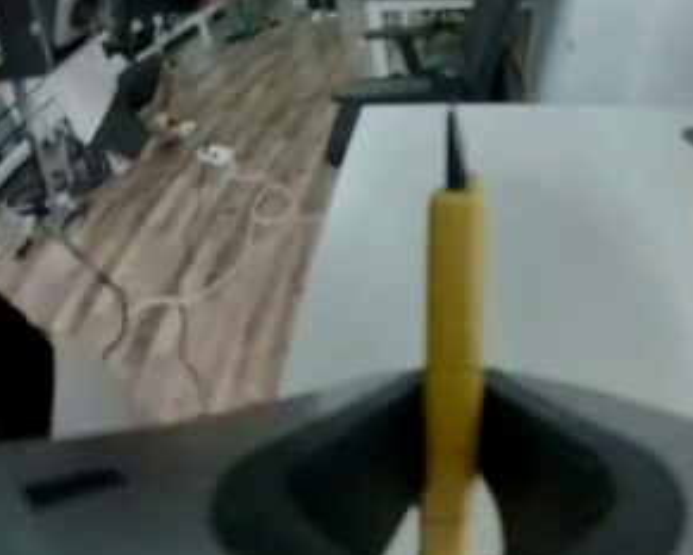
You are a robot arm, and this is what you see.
Relative to the camera, point (x=129, y=279) sits at a depth of 1.48 m.
The distance between the lens and point (x=372, y=32) is 1.08 m.
From where the picture was taken, point (x=155, y=284) is about 1.44 m away.
Point (x=172, y=175) has a depth from the camera of 1.90 m.
